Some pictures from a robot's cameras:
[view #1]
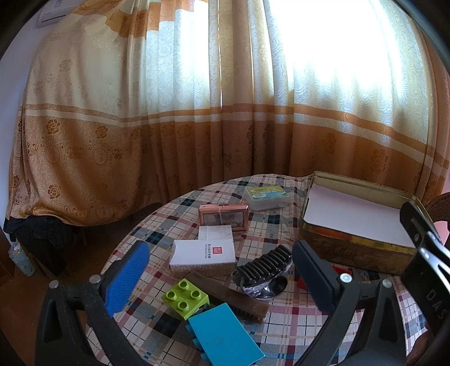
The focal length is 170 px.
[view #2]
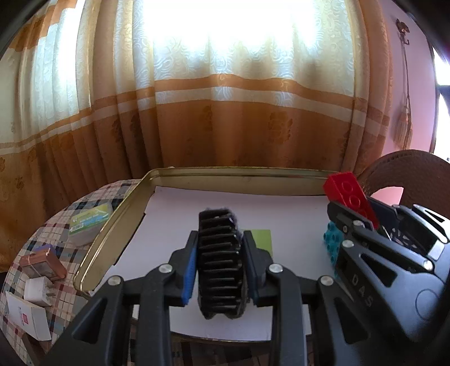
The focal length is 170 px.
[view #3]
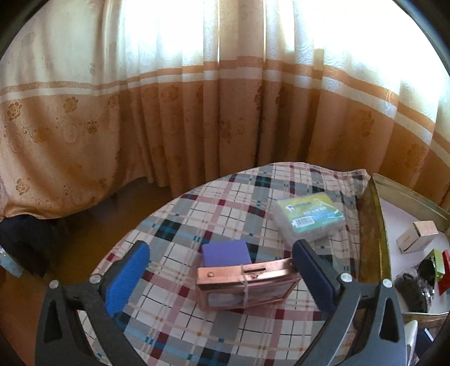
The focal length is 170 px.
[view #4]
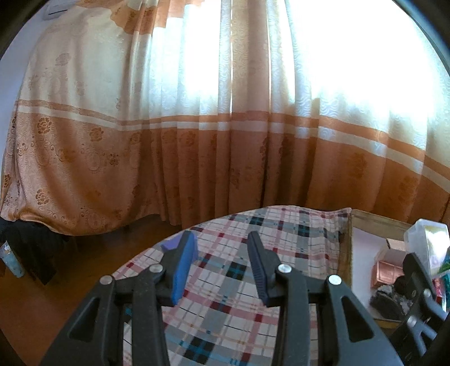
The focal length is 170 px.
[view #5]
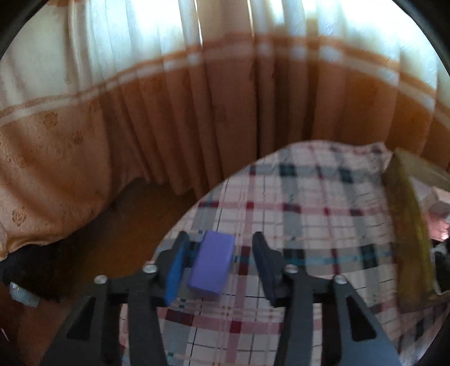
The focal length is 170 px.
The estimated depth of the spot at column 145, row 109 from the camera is 651 mm.
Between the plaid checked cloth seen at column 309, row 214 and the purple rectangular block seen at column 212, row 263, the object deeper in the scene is the plaid checked cloth.
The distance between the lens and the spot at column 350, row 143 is 369 mm.
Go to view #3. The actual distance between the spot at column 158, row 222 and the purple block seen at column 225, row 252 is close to 80 mm.
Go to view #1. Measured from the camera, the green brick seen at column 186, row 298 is 129 mm away.
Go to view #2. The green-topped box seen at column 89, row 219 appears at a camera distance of 190 mm.
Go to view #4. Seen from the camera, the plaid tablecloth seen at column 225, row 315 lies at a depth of 143 mm.
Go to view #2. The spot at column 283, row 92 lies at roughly 310 mm from the camera.
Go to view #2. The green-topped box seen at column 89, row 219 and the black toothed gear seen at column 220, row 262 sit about 206 mm from each other.
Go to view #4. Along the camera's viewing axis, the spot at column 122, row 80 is 748 mm out.
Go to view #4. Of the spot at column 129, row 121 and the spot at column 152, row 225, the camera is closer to the spot at column 129, row 121.
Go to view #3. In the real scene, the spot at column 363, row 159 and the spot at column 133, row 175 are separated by 1234 mm, point to point.
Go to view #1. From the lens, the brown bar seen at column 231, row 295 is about 142 mm away.
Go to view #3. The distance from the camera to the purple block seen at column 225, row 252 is 137 mm.
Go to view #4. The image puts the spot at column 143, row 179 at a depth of 1063 mm.
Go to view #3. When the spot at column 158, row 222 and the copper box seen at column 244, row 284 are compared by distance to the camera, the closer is the copper box seen at column 244, row 284.
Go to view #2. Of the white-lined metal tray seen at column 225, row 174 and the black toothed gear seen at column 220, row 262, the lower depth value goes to the black toothed gear.
